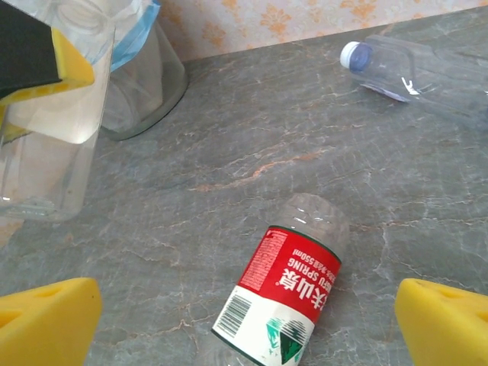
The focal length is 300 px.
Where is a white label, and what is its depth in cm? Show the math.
Location: (270, 332)
Edges: (223, 310), (303, 350)
Size in pixels = √((303 - 223)² + (350 - 310)²) = 89 px
Real size ≈ 6.1 cm
Distance = focal length · real size / size in pixels = 300 · 6.1 / 89 = 20.6 cm
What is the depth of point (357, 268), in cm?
24.6
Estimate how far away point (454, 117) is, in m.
0.29
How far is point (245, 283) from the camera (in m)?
0.22
